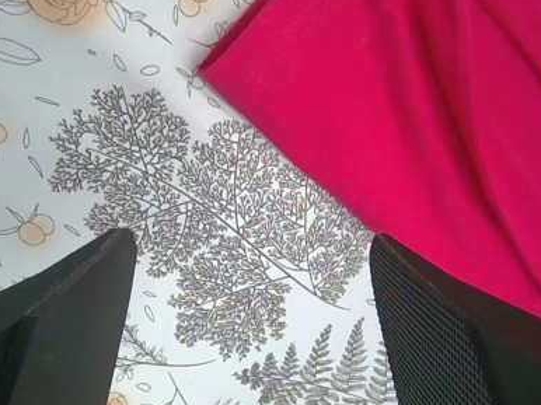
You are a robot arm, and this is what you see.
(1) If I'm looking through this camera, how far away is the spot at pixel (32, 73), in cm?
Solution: ~20.5 cm
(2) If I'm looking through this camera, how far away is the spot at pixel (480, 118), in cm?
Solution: ~26.1 cm
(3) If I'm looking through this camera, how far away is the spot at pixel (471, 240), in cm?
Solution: ~28.1 cm
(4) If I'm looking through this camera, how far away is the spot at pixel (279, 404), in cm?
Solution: ~28.8 cm
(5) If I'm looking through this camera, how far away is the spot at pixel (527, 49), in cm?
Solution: ~25.5 cm
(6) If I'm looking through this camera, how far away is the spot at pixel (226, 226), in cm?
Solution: ~24.8 cm
